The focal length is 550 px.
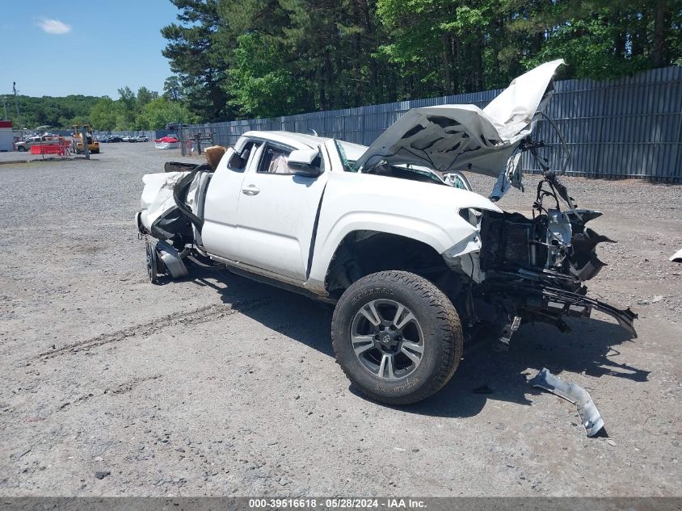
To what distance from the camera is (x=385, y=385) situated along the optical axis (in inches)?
154

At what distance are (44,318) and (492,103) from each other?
5.04 metres

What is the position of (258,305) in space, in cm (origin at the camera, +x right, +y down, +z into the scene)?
(-94, 57, 623)

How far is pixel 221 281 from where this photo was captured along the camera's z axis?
23.6 ft

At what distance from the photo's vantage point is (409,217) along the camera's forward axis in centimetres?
403

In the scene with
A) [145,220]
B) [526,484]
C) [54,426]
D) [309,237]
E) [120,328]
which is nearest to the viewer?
[526,484]

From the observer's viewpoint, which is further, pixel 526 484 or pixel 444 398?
pixel 444 398

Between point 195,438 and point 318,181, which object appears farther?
point 318,181

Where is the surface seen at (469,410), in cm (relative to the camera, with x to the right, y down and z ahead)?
(92, 111, 391)

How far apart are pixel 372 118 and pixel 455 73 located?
249 inches

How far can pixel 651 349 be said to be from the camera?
4.83m

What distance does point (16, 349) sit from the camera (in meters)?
5.03

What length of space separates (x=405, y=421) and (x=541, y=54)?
61.5ft

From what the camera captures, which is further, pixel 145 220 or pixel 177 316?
pixel 145 220

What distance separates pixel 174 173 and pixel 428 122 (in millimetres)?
4493

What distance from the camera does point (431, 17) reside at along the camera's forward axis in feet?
78.0

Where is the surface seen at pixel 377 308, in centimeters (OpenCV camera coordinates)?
(27, 39, 403)

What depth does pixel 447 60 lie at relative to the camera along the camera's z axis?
25856 mm

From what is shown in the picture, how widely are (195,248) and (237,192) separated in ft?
6.19

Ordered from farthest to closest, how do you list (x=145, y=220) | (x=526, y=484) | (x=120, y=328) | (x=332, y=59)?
(x=332, y=59), (x=145, y=220), (x=120, y=328), (x=526, y=484)

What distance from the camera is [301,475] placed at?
3.19 meters

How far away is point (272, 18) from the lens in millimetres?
35035

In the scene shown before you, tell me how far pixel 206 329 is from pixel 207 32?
170 ft
